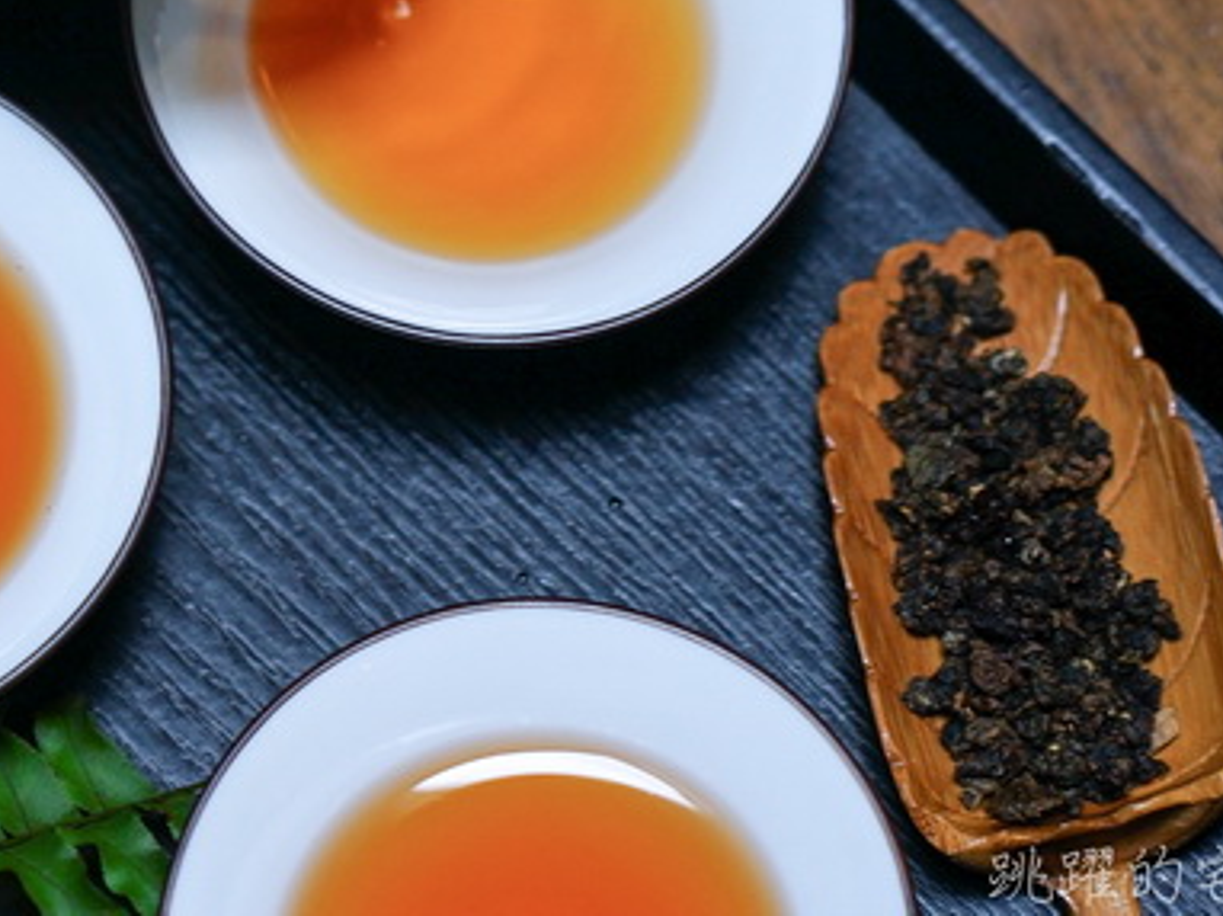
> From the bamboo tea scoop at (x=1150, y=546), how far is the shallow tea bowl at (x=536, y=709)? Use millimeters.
80 mm
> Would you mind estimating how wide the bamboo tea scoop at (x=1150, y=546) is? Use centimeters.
4.5 cm
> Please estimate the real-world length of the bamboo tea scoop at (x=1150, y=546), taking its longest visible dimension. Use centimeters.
8.4 cm
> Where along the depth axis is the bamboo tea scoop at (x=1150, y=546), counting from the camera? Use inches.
18.9 in
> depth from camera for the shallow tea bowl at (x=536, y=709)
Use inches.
18.1 in
